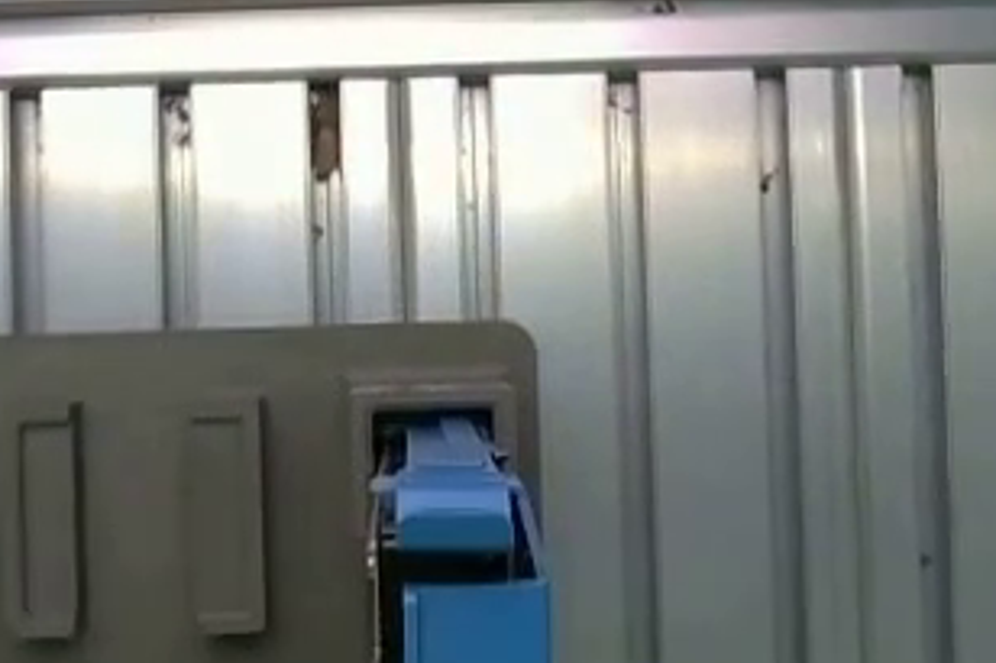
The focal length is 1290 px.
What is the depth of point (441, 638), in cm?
18.0
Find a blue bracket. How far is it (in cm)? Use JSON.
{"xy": [464, 528], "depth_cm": 17.6}
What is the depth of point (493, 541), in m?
0.176
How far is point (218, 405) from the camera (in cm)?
32.2
